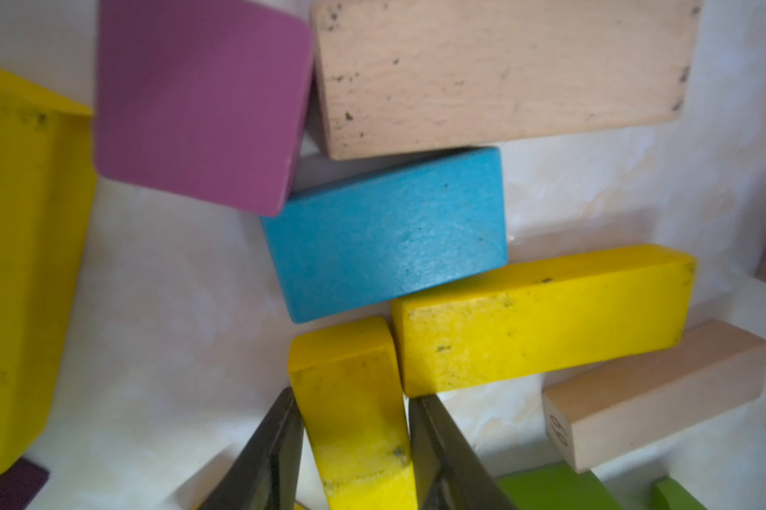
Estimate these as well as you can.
Turn this picture upside down. Is the short yellow block near <349, 385> then on the left or right of the longer yellow bar near <541, 314>?
right
In a mirror-image copy of this photo, is the short yellow block near <349, 385> to the left or right of the longer yellow bar near <541, 314>?
right
